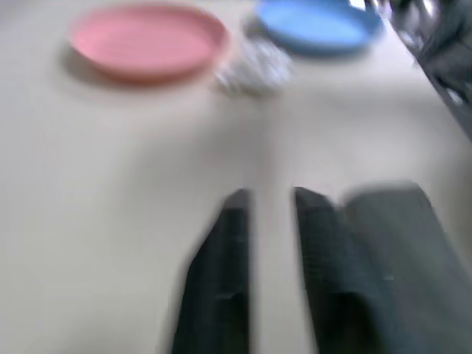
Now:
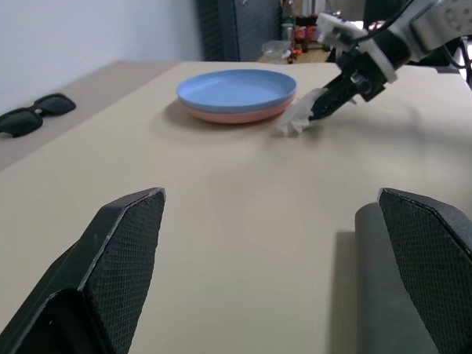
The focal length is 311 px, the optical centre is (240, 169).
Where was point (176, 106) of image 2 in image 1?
[74, 61]
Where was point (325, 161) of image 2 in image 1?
[287, 132]
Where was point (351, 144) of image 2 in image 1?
[307, 107]
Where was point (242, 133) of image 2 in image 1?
[178, 100]
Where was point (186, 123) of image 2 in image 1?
[98, 88]
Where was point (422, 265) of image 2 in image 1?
on the gripper
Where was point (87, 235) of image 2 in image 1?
on the gripper
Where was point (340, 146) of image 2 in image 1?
[297, 111]
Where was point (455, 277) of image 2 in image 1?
on the gripper
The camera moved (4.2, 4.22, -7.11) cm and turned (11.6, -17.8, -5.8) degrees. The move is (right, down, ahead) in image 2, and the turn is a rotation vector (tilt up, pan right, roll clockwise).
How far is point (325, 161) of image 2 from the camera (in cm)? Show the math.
Same point in image 1: (287, 132)
Lens distortion: small
Corrected for the turn = (287, 132) rotated by (-11.6, 17.8, 5.8) degrees = (395, 206)
Shift in x = 395 - 325 = 70 px
Pixels from centre = 395 - 240 = 155 px
Depth = (focal length * move right - pixels from centre * move ahead) / shift = (311 * 4.2 - 155 * (-7.11)) / 70 = (1306.2 - (-1102.05)) / 70 = 2408.25 / 70 = 34.4 cm
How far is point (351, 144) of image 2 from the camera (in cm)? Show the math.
Same point in image 1: (307, 107)
Lens distortion: small
Corrected for the turn = (307, 107) rotated by (-11.6, 17.8, 5.8) degrees = (421, 180)
Shift in x = 421 - 351 = 70 px
Pixels from centre = 421 - 240 = 181 px
Depth = (focal length * move right - pixels from centre * move ahead) / shift = (311 * 4.2 - 181 * (-7.11)) / 70 = (1306.2 - (-1286.91)) / 70 = 2593.11 / 70 = 37.0 cm
